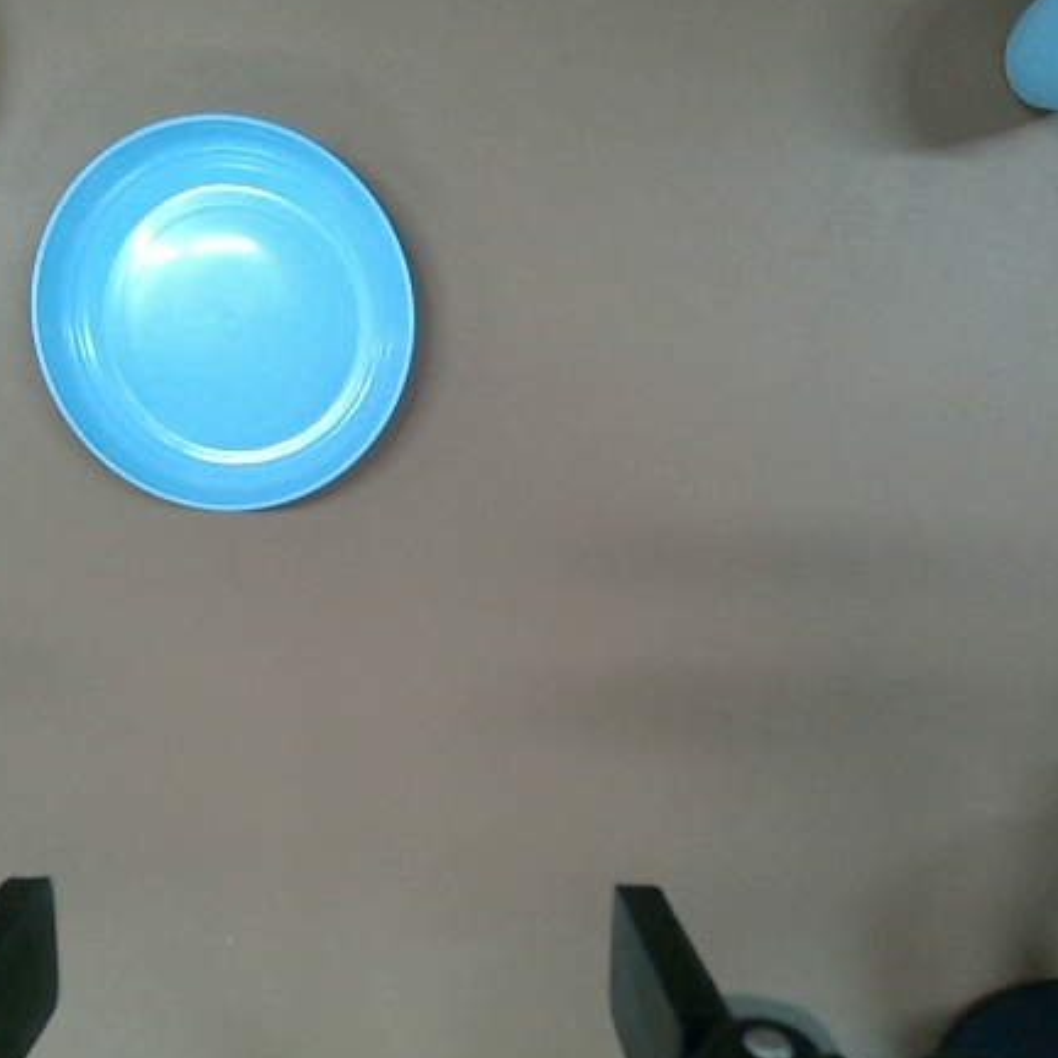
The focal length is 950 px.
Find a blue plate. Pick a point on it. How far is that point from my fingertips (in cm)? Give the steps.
Where the fingertips would meet: at (343, 907), depth ≈ 16.4 cm
Blue plate: at (221, 300), depth ≈ 50.5 cm
Forward = object depth − fingertip depth = 50.5 − 16.4 = 34.1 cm
Right of the fingertips ≈ -8.7 cm
Down from the fingertips ≈ -20.0 cm
Total distance = √(forward² + right² + down²) = √(34.1² + (-8.7)² + (-20.0)²) = 40.5 cm
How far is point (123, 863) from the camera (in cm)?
59.4
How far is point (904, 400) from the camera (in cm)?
51.1
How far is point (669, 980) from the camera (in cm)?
11.9
